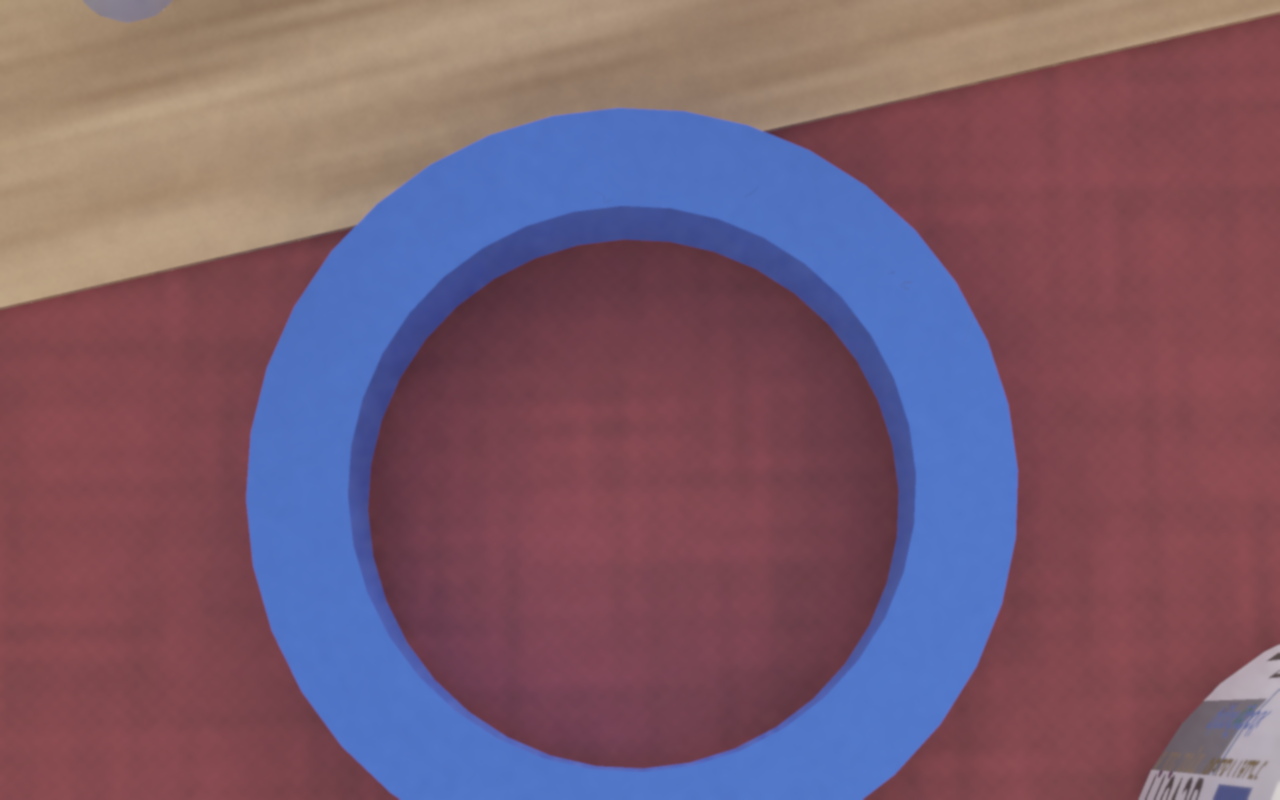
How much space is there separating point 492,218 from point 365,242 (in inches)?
0.69

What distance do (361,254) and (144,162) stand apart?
4.6 centimetres

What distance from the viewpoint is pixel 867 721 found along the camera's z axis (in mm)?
333

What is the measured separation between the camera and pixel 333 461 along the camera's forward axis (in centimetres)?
33.8

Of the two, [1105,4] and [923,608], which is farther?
[1105,4]

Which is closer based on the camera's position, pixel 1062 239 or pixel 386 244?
pixel 386 244

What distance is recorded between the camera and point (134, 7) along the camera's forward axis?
32.0 cm

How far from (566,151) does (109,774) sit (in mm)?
110

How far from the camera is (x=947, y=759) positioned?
358mm

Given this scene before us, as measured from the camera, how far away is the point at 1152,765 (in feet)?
1.17

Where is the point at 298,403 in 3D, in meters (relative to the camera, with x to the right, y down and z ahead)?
(-0.046, 0.000, 0.339)

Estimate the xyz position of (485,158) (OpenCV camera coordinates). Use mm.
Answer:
(-21, -33, 343)

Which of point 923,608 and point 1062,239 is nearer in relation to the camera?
point 923,608

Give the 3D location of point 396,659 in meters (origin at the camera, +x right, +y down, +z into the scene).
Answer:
(-0.032, 0.034, 0.335)

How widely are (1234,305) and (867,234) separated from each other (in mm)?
61

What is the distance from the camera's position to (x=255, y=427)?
1.111ft

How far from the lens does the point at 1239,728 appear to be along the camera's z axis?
12.46 inches

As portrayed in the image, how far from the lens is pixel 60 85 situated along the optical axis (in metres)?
0.37

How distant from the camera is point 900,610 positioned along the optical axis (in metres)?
0.34

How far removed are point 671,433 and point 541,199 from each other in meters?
0.04

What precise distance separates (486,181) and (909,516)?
73mm
